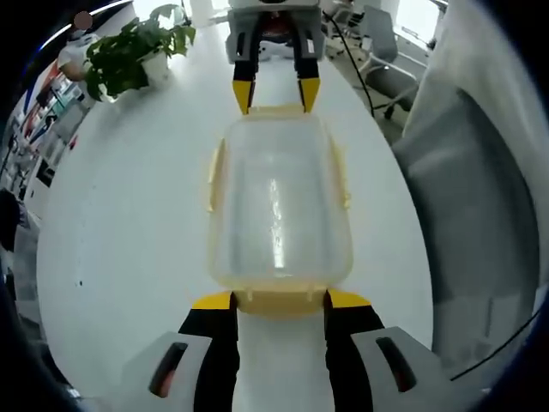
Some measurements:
What's the camera's distance to the surface at [167, 80] (cm)?
38.6 centimeters
From the viewpoint of this shot, is the surface at [253, 141] under 10 centimeters away?
no
So how far is the surface at [199, 187] from the surface at [384, 313] (cm)?
28.2 centimeters
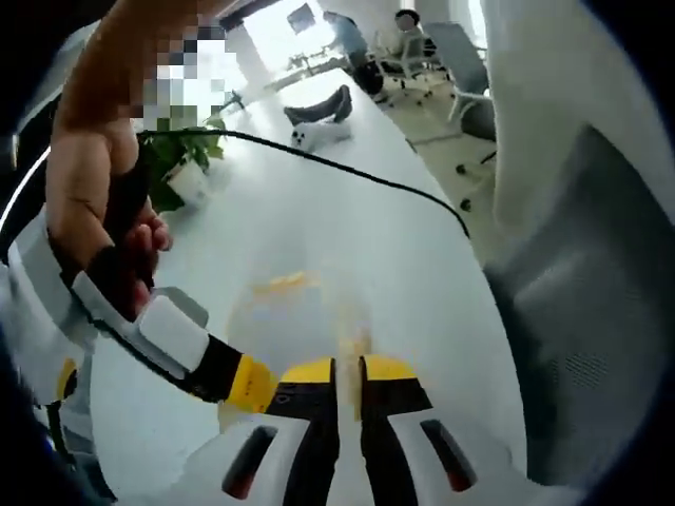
What's the camera's distance to the surface at [201, 218] (cm)?
40.4 centimeters
From the viewpoint of this shot, is the surface at [435, 261] under 40 centimeters away?
yes
So how far is the surface at [201, 218] from the surface at [435, 261] (cm)?
44.4 centimeters
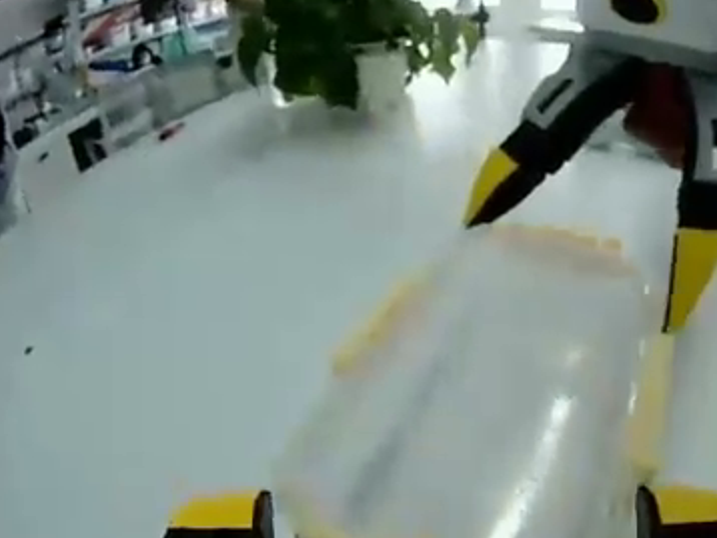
What's the camera's distance to the surface at [409, 5] (cm)?
53.9 centimeters
From the viewpoint of this shot, is the surface at [329, 321] under 20 centimeters away?
no
So how far is the surface at [407, 275] from the surface at [505, 93] (cm)?
59.0 centimeters
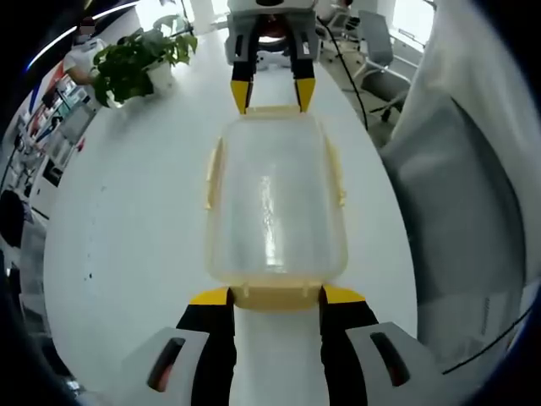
What's the camera's distance to the surface at [227, 240] (cm)?
18.0 centimeters
From the viewpoint of this shot, is the surface at [272, 75] under 90 centimeters away?
yes
So how far is the surface at [315, 77] from the surface at [227, 240] (cm)?
46.6 centimeters
